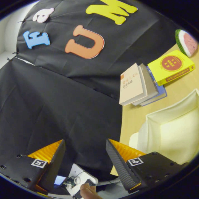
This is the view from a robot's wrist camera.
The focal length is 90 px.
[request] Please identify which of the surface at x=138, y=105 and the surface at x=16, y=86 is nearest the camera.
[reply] the surface at x=138, y=105
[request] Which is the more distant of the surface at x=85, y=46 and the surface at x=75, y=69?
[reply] the surface at x=75, y=69
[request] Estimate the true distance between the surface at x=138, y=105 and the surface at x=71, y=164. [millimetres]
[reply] 910 mm
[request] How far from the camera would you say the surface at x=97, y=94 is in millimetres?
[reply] 1025 mm
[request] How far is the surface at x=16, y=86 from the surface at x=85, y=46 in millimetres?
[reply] 903 mm
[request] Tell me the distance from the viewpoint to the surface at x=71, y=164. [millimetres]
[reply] 656 mm
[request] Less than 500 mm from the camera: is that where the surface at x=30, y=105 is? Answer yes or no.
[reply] no
